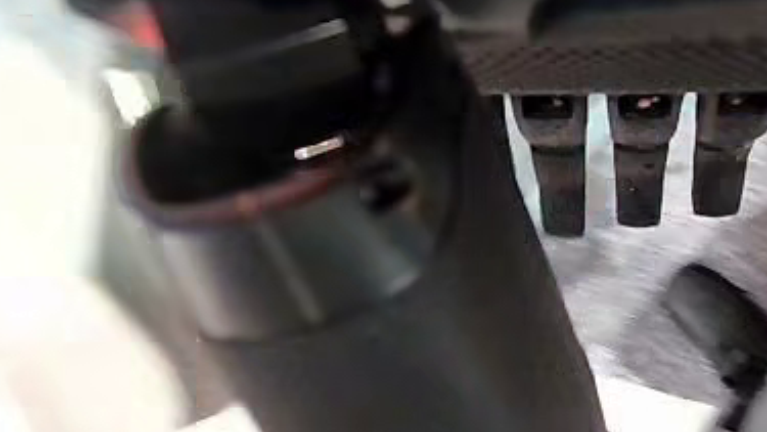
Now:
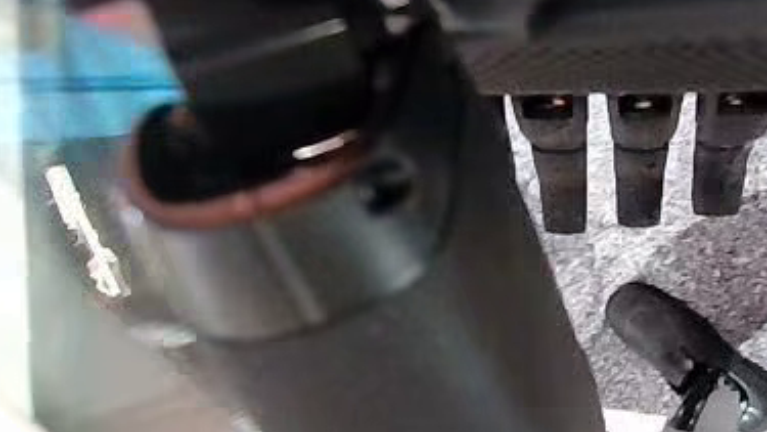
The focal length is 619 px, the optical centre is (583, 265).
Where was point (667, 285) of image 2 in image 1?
[731, 273]
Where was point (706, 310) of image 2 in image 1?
[766, 303]
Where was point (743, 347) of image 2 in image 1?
out of view
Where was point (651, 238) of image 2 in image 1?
[719, 221]
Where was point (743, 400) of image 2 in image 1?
out of view
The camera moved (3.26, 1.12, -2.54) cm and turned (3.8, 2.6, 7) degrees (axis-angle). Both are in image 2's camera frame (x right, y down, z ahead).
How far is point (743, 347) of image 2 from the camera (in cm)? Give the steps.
Same point in image 1: out of view, so can't triangulate
Depth ≈ 65.0 cm
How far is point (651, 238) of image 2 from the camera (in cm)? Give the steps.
Same point in image 1: (719, 221)
Lens distortion: small
With the camera's turn undone = (719, 221) rotated by (-3.8, -2.6, -7) degrees = (686, 248)
Disparity in x = 686 − 651 = 35 px
Pixels from centre = 686 − 583 = 103 px
Depth = (focal length × move right − pixels from centre × move ahead) / disparity = (619 × 3.26 − 103 × (-2.54)) / 35 = (2017.94 − (-261.62)) / 35 = 2279.56 / 35 = 65.1 cm
